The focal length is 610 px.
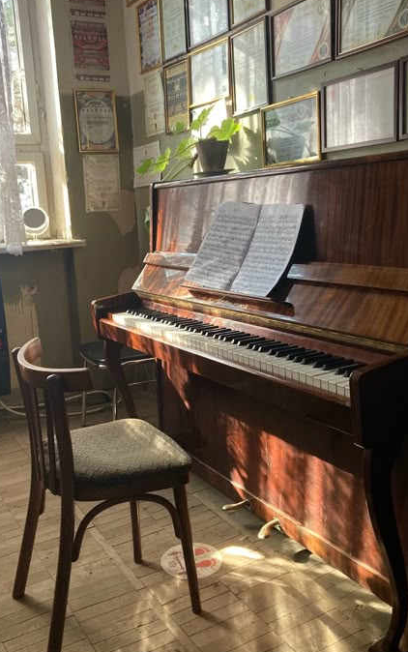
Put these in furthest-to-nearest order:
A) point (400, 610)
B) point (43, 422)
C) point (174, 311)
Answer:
point (43, 422) > point (174, 311) > point (400, 610)

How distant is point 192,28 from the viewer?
9.68 ft

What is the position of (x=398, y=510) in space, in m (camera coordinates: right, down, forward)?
(0.50, 0.48, 1.59)

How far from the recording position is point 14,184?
10.3 feet

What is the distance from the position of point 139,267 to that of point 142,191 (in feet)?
1.52

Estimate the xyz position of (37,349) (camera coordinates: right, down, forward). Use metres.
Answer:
(-0.45, 0.06, 1.66)

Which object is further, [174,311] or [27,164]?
[27,164]

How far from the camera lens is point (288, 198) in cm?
193

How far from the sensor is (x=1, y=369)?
11.0 feet

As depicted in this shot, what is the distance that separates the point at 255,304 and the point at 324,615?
911mm

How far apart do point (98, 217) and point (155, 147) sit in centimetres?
53

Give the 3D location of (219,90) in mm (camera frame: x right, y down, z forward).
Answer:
(73, -1082, 2824)

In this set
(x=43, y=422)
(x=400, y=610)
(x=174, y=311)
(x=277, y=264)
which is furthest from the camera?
(x=43, y=422)

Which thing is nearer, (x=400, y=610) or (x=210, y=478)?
(x=400, y=610)

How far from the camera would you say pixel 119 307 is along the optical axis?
2541mm

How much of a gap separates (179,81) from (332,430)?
214 centimetres

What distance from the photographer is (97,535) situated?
2.15m

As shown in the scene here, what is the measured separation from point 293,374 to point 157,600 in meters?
0.81

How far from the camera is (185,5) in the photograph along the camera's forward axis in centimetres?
298

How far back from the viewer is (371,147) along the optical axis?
210 cm

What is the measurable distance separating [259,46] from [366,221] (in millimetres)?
1229

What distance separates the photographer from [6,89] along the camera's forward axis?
122 inches

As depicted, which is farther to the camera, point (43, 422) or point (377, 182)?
point (43, 422)
